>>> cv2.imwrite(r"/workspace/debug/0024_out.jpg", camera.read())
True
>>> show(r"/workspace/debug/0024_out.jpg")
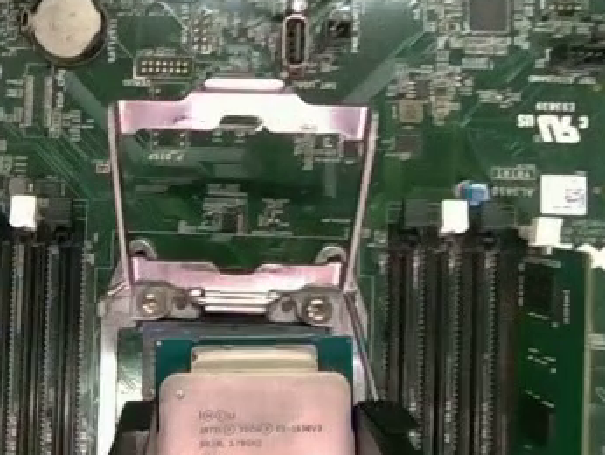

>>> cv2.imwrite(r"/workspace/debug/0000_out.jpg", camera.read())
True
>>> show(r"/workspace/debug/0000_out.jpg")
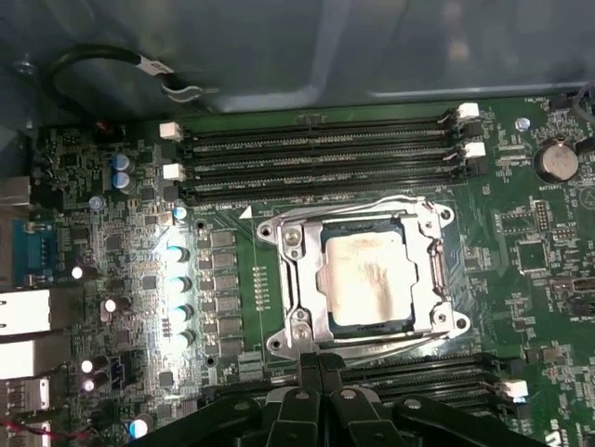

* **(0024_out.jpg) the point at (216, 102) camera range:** 188 mm.
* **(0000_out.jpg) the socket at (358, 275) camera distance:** 179 mm.
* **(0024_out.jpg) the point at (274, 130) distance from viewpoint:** 190 mm.
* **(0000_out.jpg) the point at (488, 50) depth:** 160 mm.
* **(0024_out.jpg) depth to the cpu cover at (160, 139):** 198 mm.
